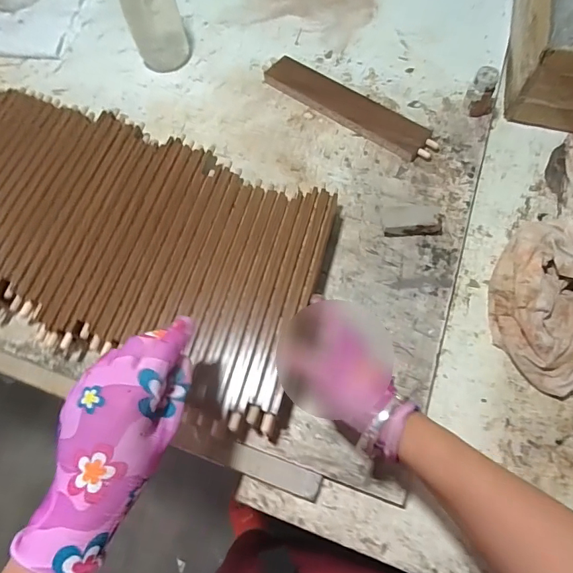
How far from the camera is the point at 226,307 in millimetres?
442

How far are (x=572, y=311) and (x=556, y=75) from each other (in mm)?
301

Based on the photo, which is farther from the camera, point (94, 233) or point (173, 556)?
point (173, 556)

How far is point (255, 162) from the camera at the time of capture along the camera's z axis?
57.9cm

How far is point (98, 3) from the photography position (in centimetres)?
73.1

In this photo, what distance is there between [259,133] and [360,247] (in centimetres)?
23.0

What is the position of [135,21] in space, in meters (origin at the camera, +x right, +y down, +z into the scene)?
(-0.208, -0.366, 0.583)

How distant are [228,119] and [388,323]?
37.6cm

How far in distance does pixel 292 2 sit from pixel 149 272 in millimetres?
552

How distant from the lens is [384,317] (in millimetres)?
481

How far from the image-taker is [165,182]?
0.516 meters

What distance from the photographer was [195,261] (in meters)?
0.469

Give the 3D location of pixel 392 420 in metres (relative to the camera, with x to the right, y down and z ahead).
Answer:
(0.083, 0.104, 0.328)

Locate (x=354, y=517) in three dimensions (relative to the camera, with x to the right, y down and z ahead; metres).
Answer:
(0.067, 0.225, 0.412)

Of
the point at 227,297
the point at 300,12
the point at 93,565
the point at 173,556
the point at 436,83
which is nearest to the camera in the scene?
the point at 93,565

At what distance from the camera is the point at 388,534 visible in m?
0.407

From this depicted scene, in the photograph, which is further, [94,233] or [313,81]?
[313,81]

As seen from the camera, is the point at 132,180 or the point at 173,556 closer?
the point at 132,180

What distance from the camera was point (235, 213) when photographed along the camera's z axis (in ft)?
1.613

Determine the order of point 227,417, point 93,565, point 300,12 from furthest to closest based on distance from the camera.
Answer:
point 300,12 > point 227,417 > point 93,565

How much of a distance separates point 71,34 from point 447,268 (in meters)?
0.706

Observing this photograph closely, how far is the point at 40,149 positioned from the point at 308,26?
45.1cm

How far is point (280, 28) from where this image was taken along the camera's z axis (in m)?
0.687
